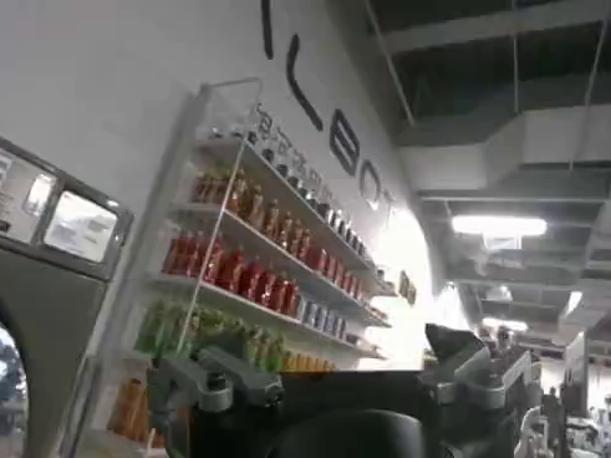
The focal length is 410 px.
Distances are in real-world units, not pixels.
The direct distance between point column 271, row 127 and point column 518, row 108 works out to 310 cm.
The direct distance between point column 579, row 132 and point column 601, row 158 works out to 64 cm.
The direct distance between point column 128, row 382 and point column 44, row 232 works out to 130 cm.
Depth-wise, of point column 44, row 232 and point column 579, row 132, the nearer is point column 44, row 232.
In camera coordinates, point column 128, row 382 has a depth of 169 cm.
